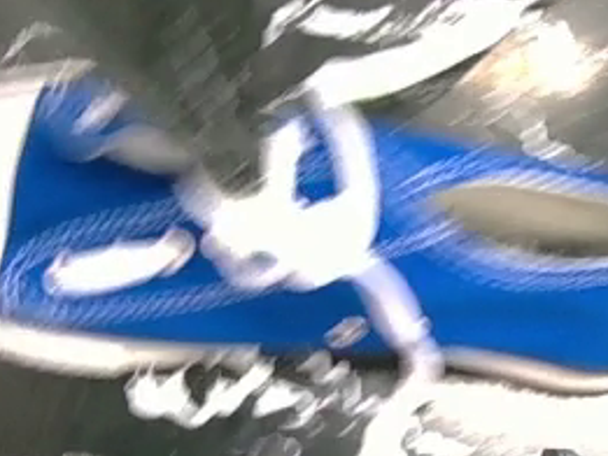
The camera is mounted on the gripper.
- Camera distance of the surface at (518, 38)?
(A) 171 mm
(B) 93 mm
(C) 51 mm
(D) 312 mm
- (D) 312 mm
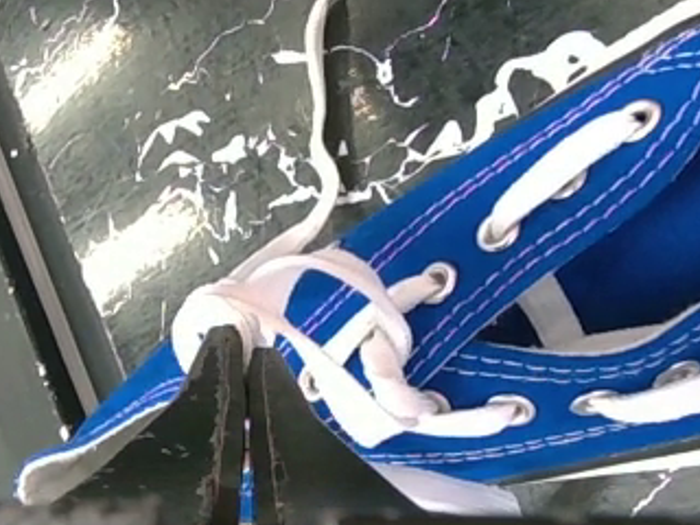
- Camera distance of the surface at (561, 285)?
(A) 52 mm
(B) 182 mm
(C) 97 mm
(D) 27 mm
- (B) 182 mm
